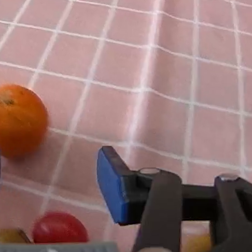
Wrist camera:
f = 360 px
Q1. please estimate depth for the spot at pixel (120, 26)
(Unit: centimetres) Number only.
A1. 28.8

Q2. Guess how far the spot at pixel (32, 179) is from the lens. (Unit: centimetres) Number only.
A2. 20.3

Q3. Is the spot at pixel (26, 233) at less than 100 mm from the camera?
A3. no

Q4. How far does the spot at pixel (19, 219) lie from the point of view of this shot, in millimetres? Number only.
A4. 187

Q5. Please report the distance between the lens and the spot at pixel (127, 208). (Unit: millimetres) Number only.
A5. 99

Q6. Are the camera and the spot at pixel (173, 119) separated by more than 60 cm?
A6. no

